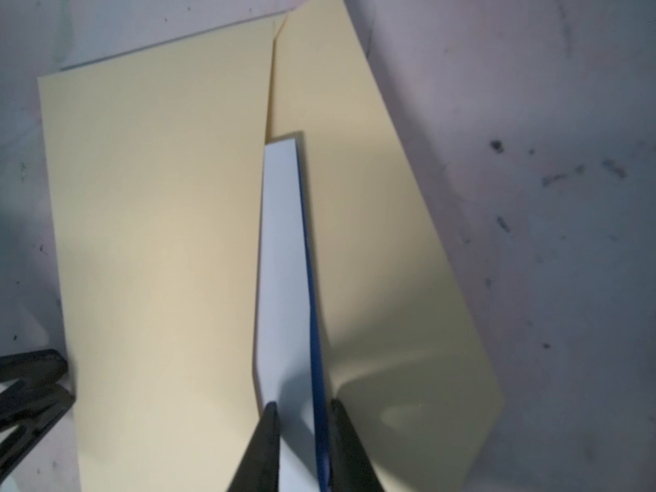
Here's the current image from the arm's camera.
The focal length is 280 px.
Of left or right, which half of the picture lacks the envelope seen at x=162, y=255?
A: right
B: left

A: right

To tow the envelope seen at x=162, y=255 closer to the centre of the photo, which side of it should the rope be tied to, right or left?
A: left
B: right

B: right

